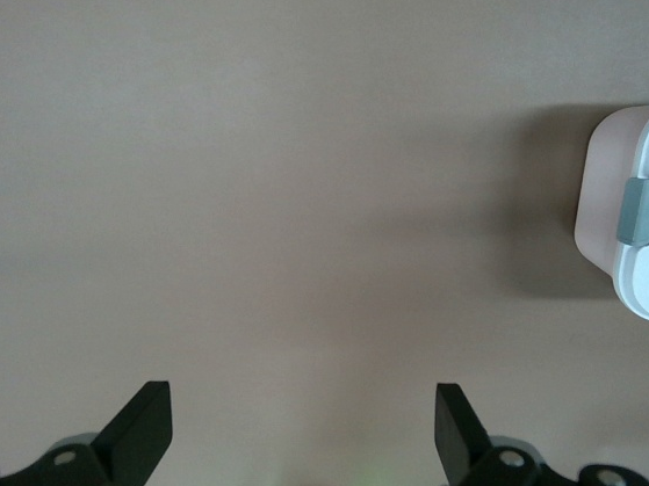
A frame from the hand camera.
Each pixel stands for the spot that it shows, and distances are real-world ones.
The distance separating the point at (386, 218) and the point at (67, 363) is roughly 499mm.
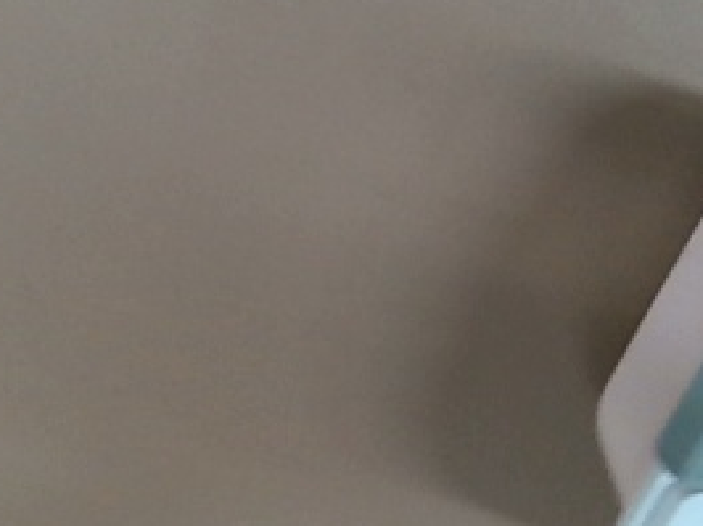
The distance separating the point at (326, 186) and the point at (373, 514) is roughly 197mm.
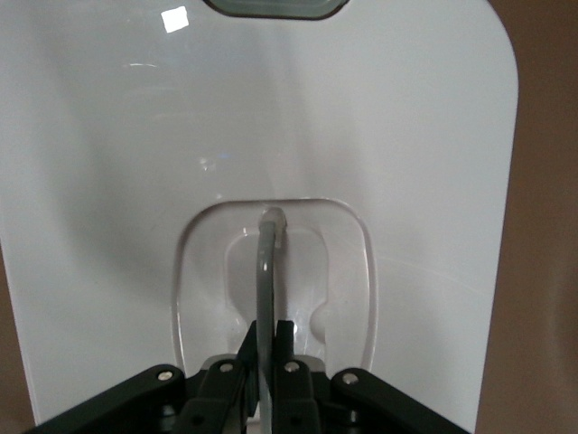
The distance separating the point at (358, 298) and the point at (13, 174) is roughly 168mm.
